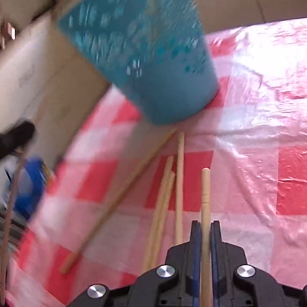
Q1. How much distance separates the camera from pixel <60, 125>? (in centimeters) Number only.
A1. 128.9

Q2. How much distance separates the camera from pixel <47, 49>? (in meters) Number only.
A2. 1.173

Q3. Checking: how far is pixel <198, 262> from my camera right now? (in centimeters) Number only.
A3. 8.4

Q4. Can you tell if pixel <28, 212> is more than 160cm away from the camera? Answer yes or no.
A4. no

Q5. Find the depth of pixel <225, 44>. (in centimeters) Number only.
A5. 30.0

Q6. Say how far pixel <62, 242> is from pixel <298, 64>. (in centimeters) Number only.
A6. 33.1

